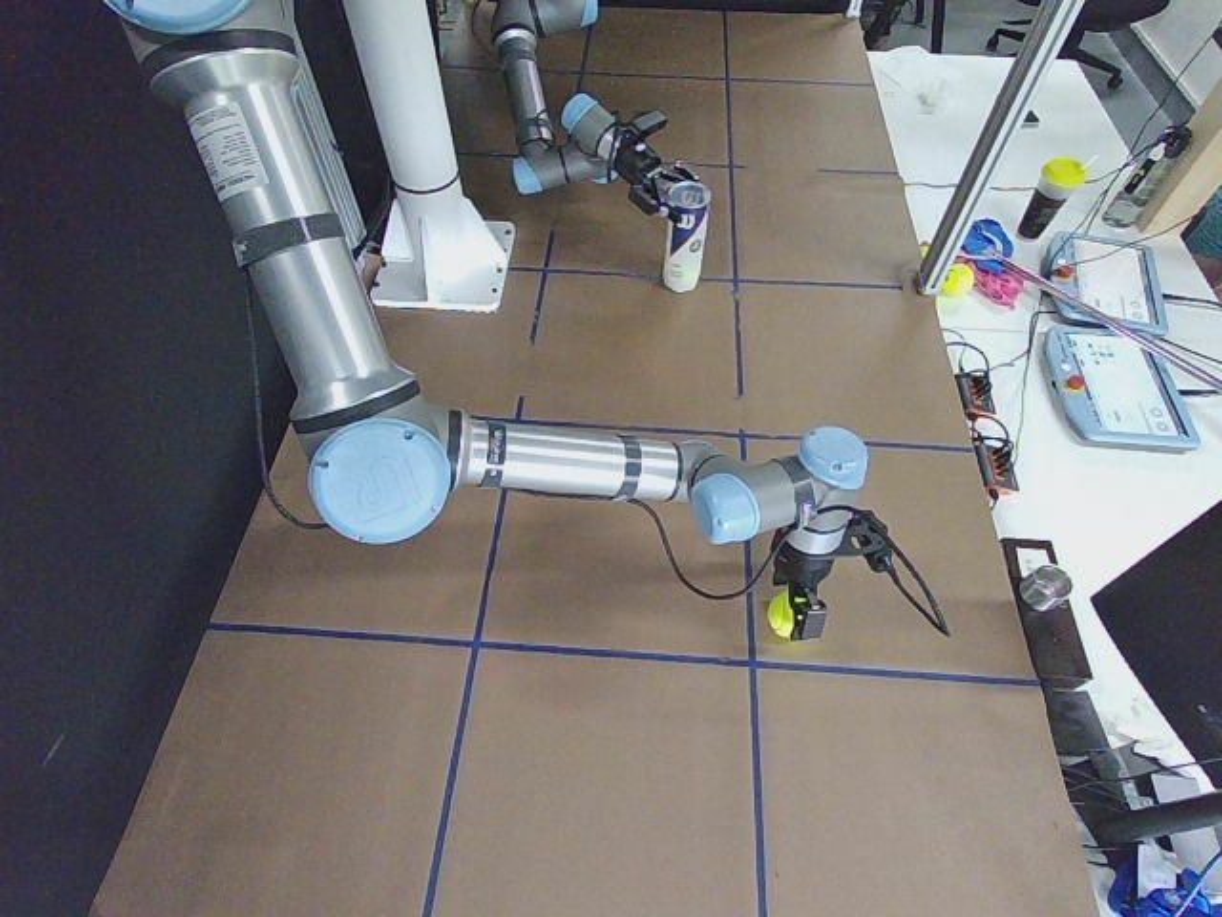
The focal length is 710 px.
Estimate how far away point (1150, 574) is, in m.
0.91
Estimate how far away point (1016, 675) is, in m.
1.00
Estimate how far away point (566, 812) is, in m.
0.90
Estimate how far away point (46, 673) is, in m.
0.85
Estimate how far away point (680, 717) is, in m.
0.96
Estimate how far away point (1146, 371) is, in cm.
144.0
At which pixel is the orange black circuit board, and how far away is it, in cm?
(974, 386), 138.0 cm
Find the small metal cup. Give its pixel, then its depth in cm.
(1047, 587), 108.4 cm
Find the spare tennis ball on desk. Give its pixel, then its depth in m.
(957, 279), 1.544 m
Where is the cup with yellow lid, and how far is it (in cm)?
(1058, 176), 156.4 cm
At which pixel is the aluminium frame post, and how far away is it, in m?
(1045, 31), 1.021 m
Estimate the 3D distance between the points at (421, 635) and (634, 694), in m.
0.32
